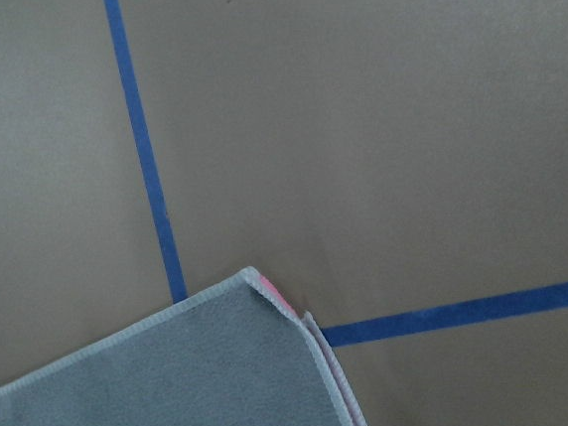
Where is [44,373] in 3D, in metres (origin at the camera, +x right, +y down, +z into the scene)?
(-0.153, 0.103, 0.289)

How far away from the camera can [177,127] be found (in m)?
0.261

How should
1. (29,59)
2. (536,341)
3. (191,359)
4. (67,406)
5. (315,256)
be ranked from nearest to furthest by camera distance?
(536,341), (315,256), (191,359), (67,406), (29,59)

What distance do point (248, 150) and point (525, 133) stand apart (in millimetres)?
131

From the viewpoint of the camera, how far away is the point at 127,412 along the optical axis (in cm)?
26.4

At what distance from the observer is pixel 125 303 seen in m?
0.270

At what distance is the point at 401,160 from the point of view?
21.7 centimetres

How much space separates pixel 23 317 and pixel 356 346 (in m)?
0.221

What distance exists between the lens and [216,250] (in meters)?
0.250

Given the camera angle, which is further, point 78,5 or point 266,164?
point 78,5

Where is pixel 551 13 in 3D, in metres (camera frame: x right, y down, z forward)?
(0.114, -0.085, 0.196)

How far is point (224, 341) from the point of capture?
245mm

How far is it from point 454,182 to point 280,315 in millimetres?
106

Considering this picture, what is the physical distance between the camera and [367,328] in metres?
0.220

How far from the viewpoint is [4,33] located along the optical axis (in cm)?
31.2

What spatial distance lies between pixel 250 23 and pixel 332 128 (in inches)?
2.95

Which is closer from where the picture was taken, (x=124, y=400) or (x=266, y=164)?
(x=266, y=164)

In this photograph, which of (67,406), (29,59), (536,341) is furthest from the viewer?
(29,59)

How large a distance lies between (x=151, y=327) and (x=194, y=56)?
0.156 metres

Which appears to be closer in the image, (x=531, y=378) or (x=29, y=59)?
(x=531, y=378)

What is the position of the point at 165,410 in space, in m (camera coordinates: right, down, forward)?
(-0.067, 0.111, 0.256)

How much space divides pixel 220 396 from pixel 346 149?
14.6cm

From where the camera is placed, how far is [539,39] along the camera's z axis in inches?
7.79
